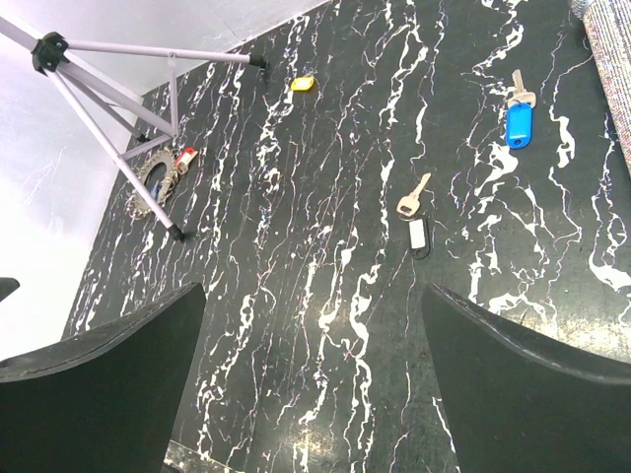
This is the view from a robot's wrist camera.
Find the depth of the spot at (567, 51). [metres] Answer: Around 0.371 metres.
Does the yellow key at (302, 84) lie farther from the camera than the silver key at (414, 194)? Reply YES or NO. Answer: YES.
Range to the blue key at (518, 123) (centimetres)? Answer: Around 37.3 centimetres.
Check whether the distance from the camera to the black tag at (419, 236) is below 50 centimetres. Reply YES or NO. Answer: YES.
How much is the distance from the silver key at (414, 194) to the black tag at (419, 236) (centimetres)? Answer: Around 5.2 centimetres.
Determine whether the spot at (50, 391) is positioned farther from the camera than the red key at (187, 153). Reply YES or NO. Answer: NO.
